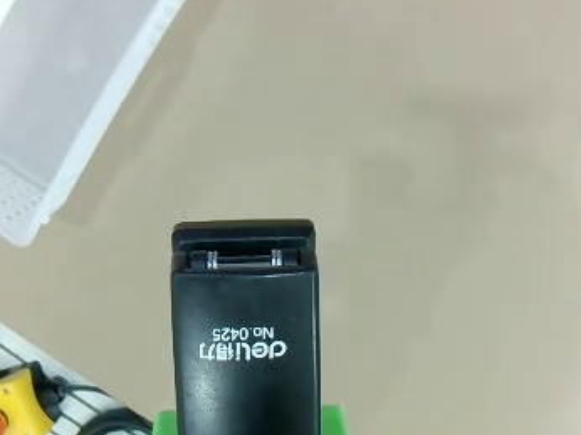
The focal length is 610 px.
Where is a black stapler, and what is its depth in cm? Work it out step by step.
Position in the image: (242, 397)
Edges: (179, 434), (321, 431)
Size in pixels = sqrt((321 - 179)^2 + (434 - 431)^2) = 142 px
Physical size ≈ 2.6 cm
Distance from the camera = focal length * physical size / size in pixels = 610 * 2.6 / 142 = 11.2 cm
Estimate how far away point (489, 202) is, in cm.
40.5
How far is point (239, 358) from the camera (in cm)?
10.8
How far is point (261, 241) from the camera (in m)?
0.114
